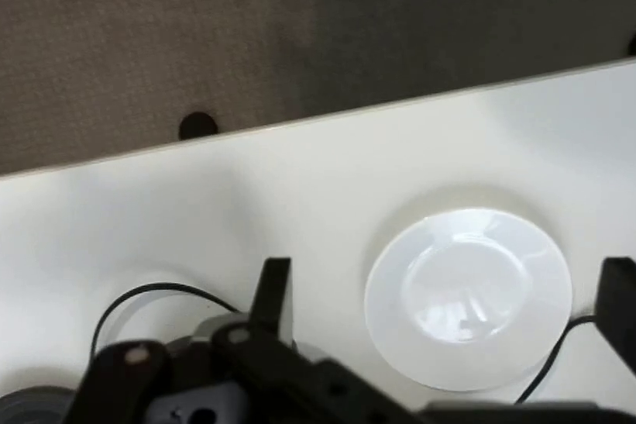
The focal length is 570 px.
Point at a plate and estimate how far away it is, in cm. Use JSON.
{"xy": [469, 293], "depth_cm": 47.2}
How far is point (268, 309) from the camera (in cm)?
12.9
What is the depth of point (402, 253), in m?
0.456
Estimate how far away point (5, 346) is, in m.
0.515
